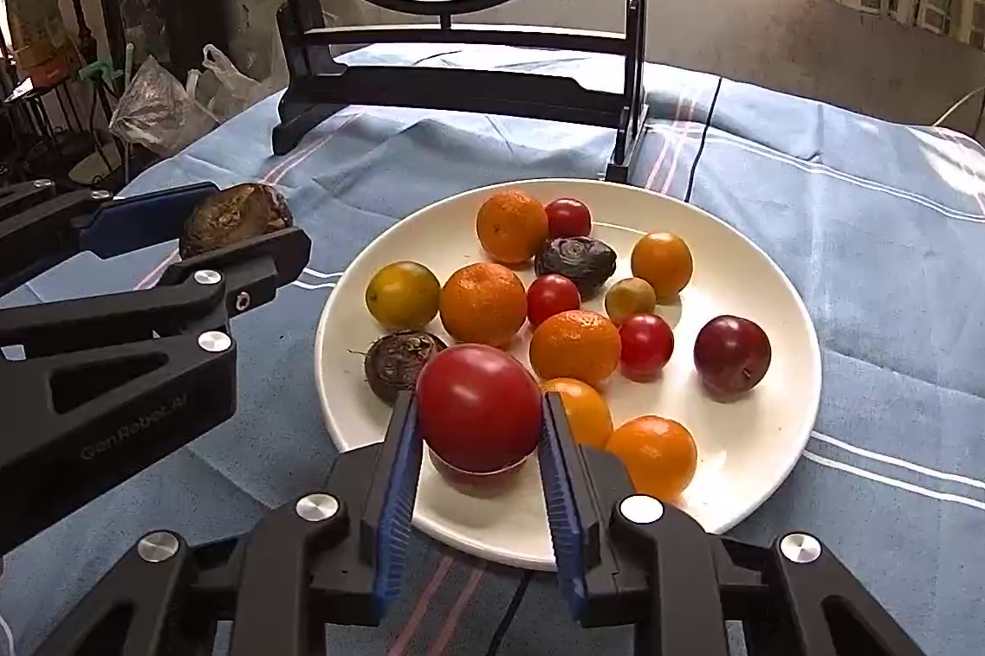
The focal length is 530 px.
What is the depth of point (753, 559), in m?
0.067
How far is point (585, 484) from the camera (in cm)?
8.4
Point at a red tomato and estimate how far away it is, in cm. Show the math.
Pixel: (478, 408)
Opposite edges: (479, 344), (479, 476)
Apparent span = 476 − 344 = 132 px
True span ≈ 2.9 cm
Distance from the camera = focal length × true span / apparent span = 530 × 2.9 / 132 = 11.6 cm
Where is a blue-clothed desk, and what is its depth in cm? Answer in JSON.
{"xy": [911, 377], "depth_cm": 23.8}
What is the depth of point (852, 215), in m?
0.361
